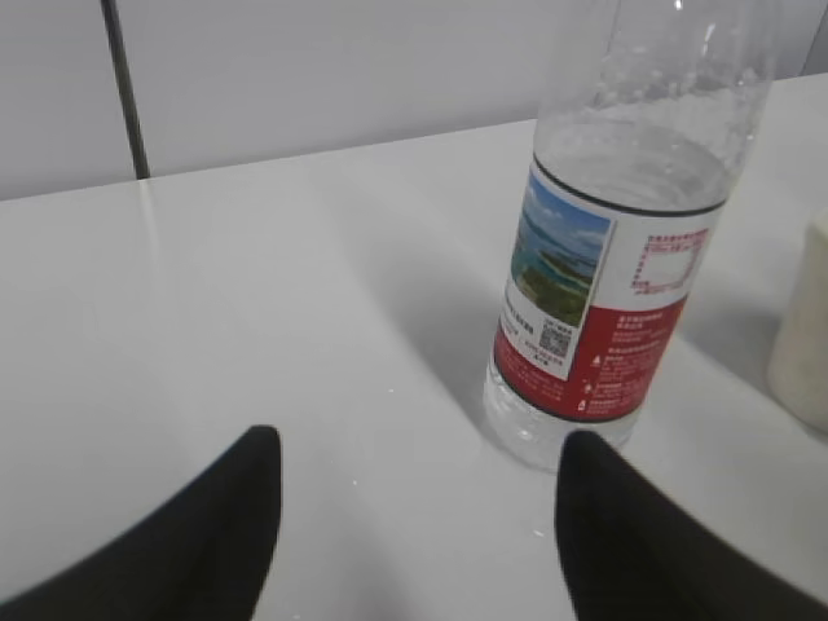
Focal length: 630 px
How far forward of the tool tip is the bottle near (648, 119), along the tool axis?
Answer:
Around 7.7 centimeters
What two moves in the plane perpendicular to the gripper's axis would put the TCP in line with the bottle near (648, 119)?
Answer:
Right: 6.1 centimeters; up: 5.4 centimeters
